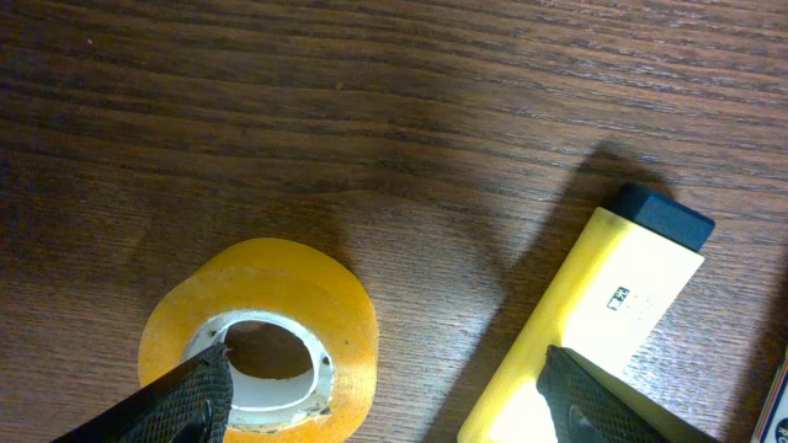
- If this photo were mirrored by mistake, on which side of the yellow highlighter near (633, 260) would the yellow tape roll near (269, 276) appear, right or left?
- Right
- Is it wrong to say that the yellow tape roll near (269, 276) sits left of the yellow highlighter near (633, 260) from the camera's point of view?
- No
